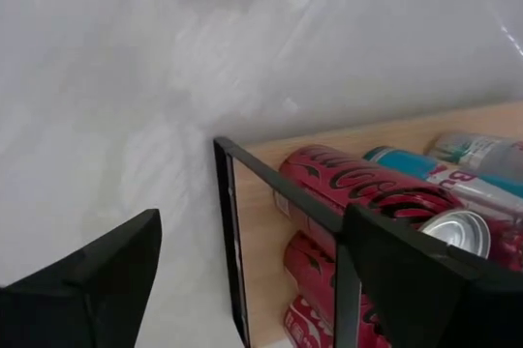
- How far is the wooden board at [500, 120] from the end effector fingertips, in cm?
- about 32.3cm
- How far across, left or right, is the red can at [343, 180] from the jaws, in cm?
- 5.8cm right
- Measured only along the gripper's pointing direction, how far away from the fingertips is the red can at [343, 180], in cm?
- about 6.8cm
